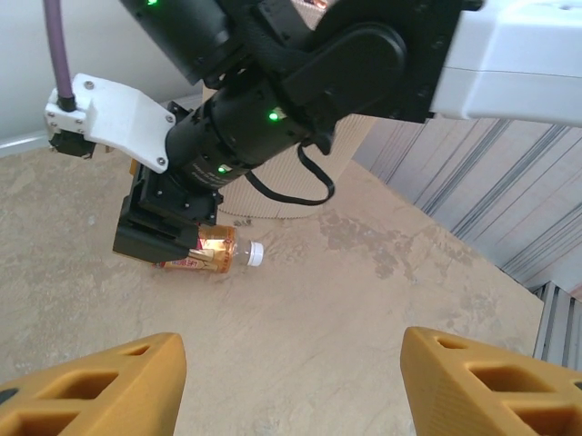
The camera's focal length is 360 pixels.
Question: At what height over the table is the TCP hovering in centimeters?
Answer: 29.3 cm

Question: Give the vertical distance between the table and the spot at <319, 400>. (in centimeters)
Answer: 0.0 cm

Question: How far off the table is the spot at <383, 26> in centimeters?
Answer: 34.3 cm

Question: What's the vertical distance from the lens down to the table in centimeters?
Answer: 37.9 cm

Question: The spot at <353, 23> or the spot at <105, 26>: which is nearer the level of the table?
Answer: the spot at <105, 26>

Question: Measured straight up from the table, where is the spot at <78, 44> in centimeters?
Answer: 9.0 cm

